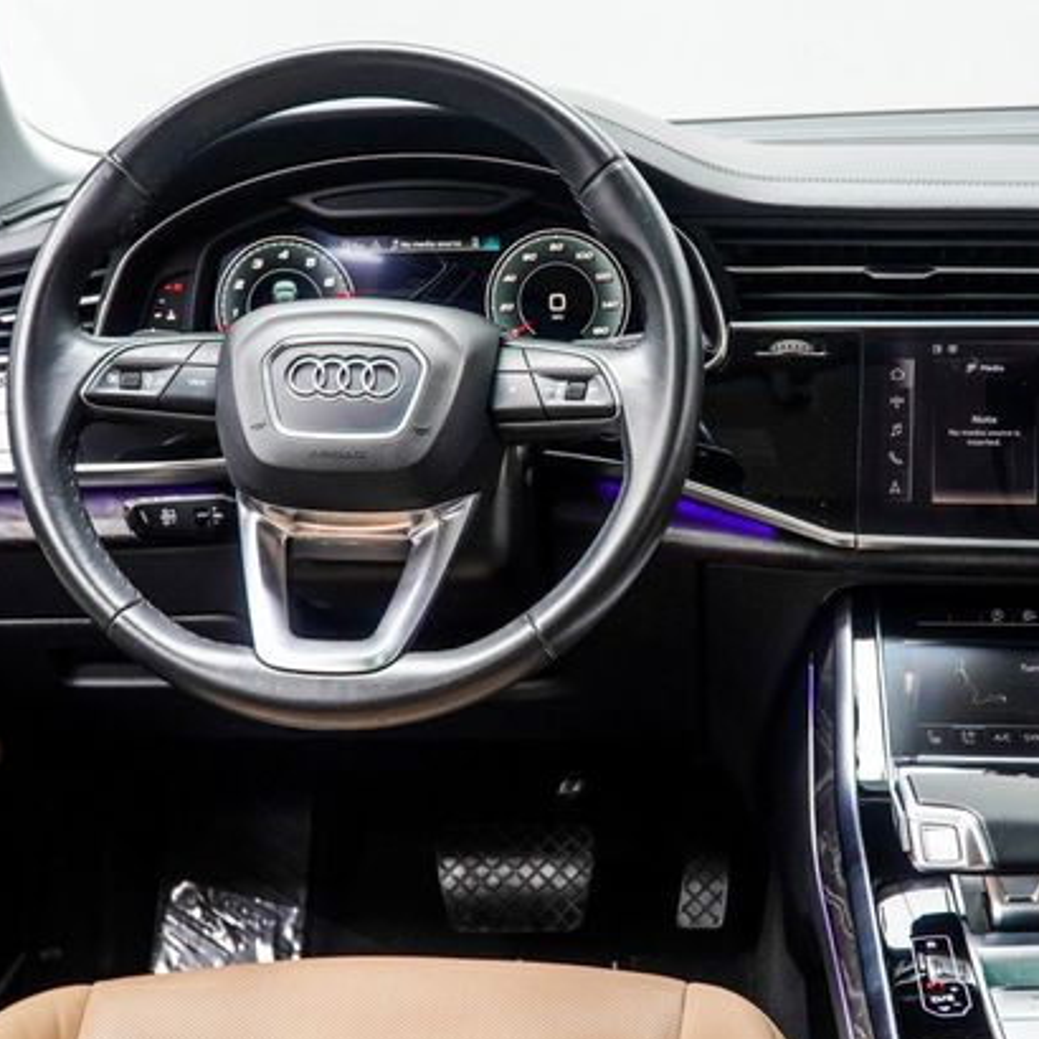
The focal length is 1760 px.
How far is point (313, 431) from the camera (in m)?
0.914
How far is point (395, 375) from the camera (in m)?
0.914
